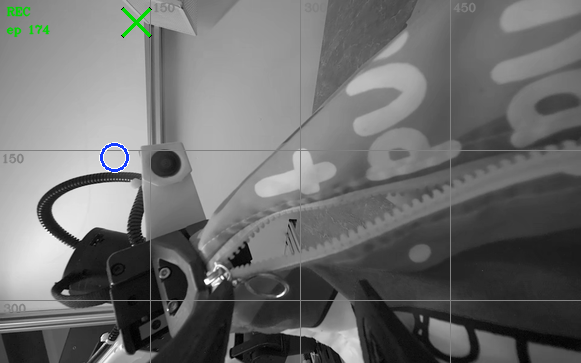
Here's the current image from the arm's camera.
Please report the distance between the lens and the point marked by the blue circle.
~0.516 meters.

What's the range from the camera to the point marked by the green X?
~0.458 meters.

